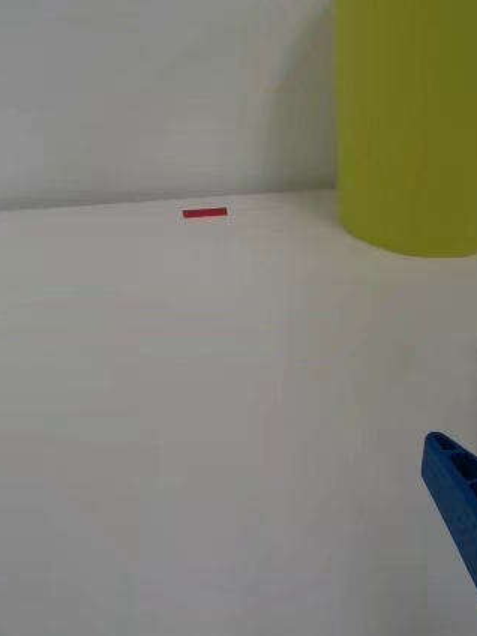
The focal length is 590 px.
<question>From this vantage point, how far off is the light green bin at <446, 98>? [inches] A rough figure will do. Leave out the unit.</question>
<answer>17</answer>
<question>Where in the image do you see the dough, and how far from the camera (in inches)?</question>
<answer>No dough in this image</answer>
